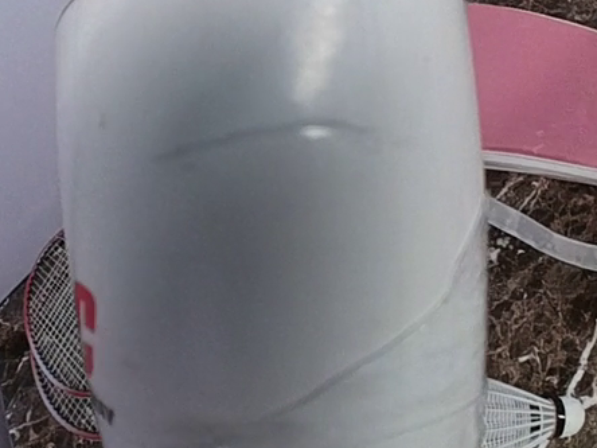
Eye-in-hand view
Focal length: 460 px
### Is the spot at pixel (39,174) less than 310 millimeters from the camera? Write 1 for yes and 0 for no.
0

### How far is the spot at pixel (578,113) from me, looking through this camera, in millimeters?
Around 343 millimeters.

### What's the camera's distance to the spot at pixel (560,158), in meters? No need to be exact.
Around 0.32 meters.

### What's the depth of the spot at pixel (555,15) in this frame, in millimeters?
Around 420 millimeters.

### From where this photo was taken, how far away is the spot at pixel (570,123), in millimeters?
Around 341 millimeters.

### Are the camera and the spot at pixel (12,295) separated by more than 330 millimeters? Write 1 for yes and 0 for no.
1

